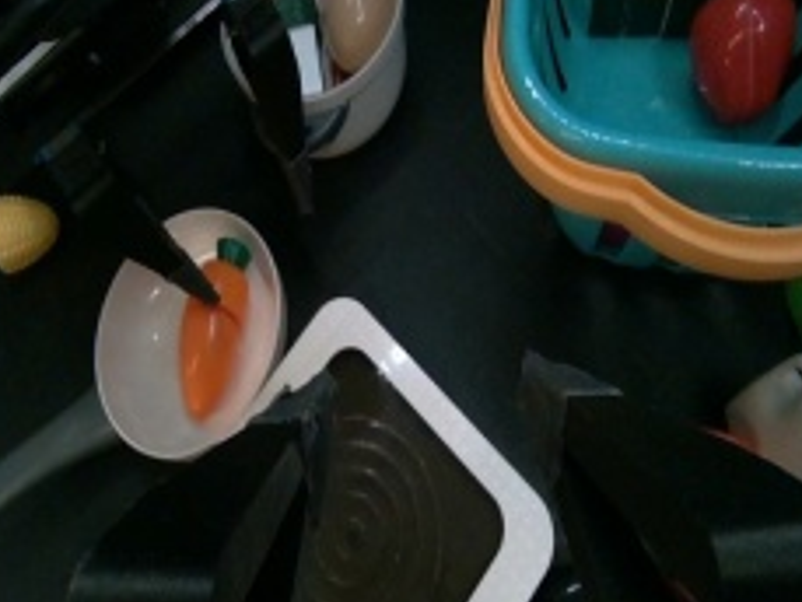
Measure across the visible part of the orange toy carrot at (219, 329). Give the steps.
Physical span ≈ 3.1 cm
Opposite edges: (185, 321), (240, 334)
Span in pixels = √((240 - 185)² + (334 - 321)²) = 57 px
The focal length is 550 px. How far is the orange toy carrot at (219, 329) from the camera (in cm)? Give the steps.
Distance from the camera = focal length × physical span / span in pixels = 550 × 3.1 / 57 = 29.9 cm
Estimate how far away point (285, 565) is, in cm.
11.3
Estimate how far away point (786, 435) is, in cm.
23.5
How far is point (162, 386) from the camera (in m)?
0.330
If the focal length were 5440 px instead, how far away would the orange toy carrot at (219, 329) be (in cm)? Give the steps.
Distance from the camera = focal length × physical span / span in pixels = 5440 × 3.1 / 57 = 295.9 cm
